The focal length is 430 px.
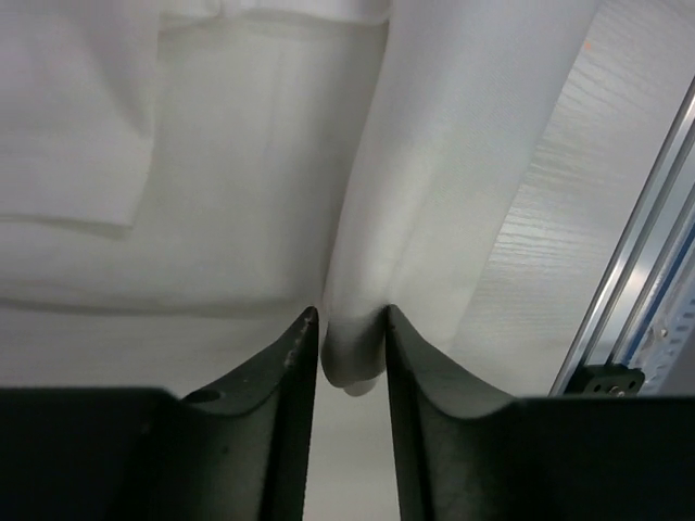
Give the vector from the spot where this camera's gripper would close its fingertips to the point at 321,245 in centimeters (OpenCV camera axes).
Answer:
(-1.1, -2.5, 1.8)

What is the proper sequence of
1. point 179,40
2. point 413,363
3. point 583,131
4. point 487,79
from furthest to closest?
point 583,131 > point 487,79 > point 179,40 > point 413,363

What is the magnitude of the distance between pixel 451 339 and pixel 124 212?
0.510ft

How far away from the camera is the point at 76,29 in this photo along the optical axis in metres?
0.111

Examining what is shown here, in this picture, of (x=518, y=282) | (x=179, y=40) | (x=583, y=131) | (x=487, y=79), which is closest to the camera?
(x=179, y=40)

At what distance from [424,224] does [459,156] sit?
28mm

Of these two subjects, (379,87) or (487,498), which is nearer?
(487,498)

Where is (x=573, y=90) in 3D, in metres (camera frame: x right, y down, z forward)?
(0.099, -0.077, 0.189)

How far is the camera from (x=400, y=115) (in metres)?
0.136

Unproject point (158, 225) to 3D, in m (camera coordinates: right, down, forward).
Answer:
(-0.064, -0.012, 0.139)

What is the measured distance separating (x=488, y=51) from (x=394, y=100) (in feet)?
0.119

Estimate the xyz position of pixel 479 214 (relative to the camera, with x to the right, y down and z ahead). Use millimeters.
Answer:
(52, -20, 176)

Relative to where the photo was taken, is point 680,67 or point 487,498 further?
point 680,67

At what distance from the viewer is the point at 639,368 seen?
296 millimetres

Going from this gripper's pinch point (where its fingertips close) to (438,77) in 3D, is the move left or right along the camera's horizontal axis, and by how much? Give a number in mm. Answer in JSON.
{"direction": "right", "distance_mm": 28}

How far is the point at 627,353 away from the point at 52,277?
333mm

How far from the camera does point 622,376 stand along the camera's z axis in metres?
0.285

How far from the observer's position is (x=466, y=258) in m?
0.185

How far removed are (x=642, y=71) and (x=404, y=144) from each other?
14.9 centimetres

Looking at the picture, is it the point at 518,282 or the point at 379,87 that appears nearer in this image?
the point at 379,87

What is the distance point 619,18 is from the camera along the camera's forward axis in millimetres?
184

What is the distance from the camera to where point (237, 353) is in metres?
0.170

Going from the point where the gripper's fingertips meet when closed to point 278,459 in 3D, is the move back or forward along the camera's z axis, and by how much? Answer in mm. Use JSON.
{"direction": "back", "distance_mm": 80}

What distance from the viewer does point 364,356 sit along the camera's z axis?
0.154 metres

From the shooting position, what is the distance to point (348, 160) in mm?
158

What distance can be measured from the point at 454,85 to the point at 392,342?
0.085 metres

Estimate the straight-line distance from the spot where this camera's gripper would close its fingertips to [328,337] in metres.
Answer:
0.012
